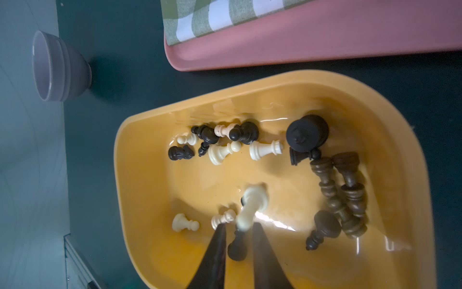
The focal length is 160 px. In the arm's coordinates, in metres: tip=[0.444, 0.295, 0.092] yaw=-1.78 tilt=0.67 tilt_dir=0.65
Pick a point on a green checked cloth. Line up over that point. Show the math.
Green checked cloth: at (193, 18)
Spot straight below the gripper: (274, 194)
Error right in the picture ≈ -0.083 m
Error up in the picture ≈ 0.168 m
Picture right, in the arm's axes = (cos(yaw), sin(yaw)) = (cos(-1.78), sin(-1.78)) = (-0.208, -0.978)
Picture up, in the arm's axes = (-sin(yaw), cos(yaw)) = (0.978, -0.208)
Move = error right × picture right + error up × picture up = -0.083 × (-0.208, -0.978) + 0.168 × (0.978, -0.208) = (0.182, 0.046) m
Goal = tip + move = (0.444, 0.295) + (0.182, 0.046) = (0.626, 0.341) m
Distance to move = √(0.182² + 0.046²) = 0.188 m
Lined up before moving (within 0.02 m)? 0.188 ≥ 0.02, so no
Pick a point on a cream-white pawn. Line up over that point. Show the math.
Cream-white pawn: at (180, 223)
Spot straight below the gripper: (274, 194)
Error right in the picture ≈ -0.117 m
Error up in the picture ≈ -0.054 m
Picture right, in the arm's axes = (cos(yaw), sin(yaw)) = (cos(-1.78), sin(-1.78)) = (-0.208, -0.978)
Picture up, in the arm's axes = (-sin(yaw), cos(yaw)) = (0.978, -0.208)
Move = error right × picture right + error up × picture up = -0.117 × (-0.208, -0.978) + (-0.054) × (0.978, -0.208) = (-0.028, 0.126) m
Goal = tip + move = (0.444, 0.295) + (-0.028, 0.126) = (0.416, 0.421) m
Distance to move = √((-0.028)² + 0.126²) = 0.129 m
Lined up before moving (within 0.02 m)? 0.129 ≥ 0.02, so no
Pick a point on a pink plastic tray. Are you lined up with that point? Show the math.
Pink plastic tray: at (324, 29)
Spot straight below the gripper: (274, 194)
Error right in the picture ≈ 0.040 m
Error up in the picture ≈ 0.128 m
Picture right, in the arm's axes = (cos(yaw), sin(yaw)) = (cos(-1.78), sin(-1.78)) = (-0.208, -0.978)
Picture up, in the arm's axes = (-sin(yaw), cos(yaw)) = (0.978, -0.208)
Move = error right × picture right + error up × picture up = 0.040 × (-0.208, -0.978) + 0.128 × (0.978, -0.208) = (0.117, -0.066) m
Goal = tip + move = (0.444, 0.295) + (0.117, -0.066) = (0.561, 0.229) m
Distance to move = √(0.117² + (-0.066)²) = 0.134 m
Lined up (within 0.02 m)? 0.134 ≥ 0.02, so no
